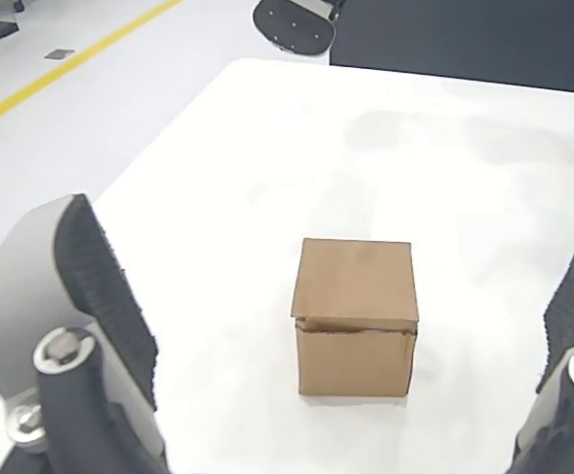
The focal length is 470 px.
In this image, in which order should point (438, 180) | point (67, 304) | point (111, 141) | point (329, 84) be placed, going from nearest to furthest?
point (67, 304) < point (438, 180) < point (329, 84) < point (111, 141)

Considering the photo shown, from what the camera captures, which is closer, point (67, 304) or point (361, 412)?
point (67, 304)

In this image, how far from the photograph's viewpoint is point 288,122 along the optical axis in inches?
24.82

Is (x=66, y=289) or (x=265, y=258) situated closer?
(x=66, y=289)

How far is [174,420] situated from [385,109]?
19.06 inches

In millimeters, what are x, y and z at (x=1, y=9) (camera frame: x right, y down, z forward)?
(-1879, -1491, 3075)

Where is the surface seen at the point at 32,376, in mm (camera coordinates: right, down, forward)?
(-45, 25, 86)

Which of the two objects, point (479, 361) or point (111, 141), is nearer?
point (479, 361)

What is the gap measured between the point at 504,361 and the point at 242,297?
0.23 meters

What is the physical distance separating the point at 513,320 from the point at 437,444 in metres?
0.13

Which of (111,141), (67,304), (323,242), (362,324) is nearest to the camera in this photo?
(67,304)

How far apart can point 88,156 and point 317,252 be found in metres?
1.69

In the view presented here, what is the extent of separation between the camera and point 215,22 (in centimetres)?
279.3

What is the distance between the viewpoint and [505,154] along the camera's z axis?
0.55 m

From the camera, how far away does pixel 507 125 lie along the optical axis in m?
0.59

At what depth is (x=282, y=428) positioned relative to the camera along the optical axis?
332 millimetres

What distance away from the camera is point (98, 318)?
0.300 ft

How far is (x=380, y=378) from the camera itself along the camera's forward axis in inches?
12.76

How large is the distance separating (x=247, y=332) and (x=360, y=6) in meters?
1.10

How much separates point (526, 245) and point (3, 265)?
451 mm

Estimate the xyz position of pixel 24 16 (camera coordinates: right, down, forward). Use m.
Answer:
(-1.721, -1.443, 3.070)

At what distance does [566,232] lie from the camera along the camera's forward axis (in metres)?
0.44

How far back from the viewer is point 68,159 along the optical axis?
1797 mm
